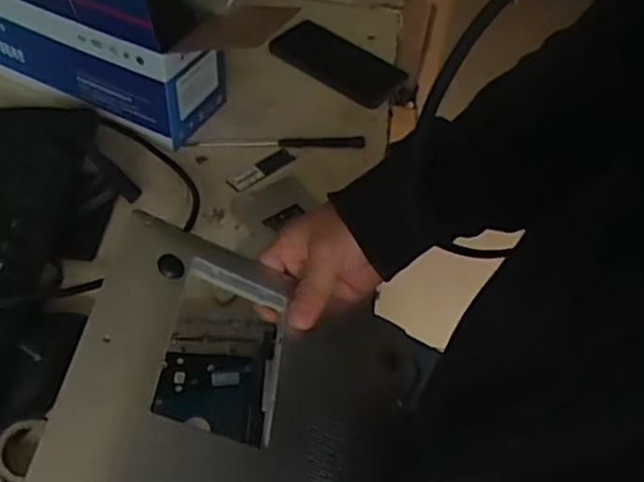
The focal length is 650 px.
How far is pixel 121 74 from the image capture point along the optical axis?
58.3 cm

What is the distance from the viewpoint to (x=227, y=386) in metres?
0.480

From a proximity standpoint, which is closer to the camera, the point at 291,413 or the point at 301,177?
the point at 291,413

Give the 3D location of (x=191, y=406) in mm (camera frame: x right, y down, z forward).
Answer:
(-93, 118, 468)

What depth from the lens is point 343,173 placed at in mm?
658

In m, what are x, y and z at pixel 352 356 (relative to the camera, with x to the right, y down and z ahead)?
(0.022, 0.084, 0.481)

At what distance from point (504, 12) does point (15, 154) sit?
183.3 cm

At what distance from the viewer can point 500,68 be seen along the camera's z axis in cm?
226.7

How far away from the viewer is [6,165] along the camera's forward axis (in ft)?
1.828

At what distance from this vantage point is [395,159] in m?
0.466

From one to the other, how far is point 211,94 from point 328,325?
0.290 meters

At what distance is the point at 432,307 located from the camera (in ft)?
1.603

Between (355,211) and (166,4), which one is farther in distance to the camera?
(166,4)

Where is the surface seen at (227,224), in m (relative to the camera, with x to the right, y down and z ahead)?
(-0.087, -0.016, 0.601)

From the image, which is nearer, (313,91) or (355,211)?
(355,211)

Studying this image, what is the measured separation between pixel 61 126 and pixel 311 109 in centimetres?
25.1

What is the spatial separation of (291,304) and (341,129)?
0.955 ft

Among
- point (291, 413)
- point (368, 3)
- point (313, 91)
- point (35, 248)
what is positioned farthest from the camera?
point (368, 3)

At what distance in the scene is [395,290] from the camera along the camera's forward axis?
48.6 centimetres

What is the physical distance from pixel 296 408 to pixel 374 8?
561 millimetres

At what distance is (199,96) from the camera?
0.633 m

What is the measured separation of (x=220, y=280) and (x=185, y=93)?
238 millimetres

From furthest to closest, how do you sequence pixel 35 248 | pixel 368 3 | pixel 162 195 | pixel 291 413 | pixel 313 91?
pixel 368 3
pixel 313 91
pixel 162 195
pixel 35 248
pixel 291 413
